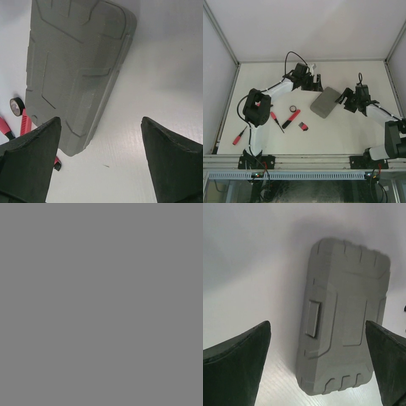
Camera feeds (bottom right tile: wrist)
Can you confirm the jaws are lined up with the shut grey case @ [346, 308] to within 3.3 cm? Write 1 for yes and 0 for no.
0
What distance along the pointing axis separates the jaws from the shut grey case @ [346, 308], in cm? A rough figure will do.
5 cm
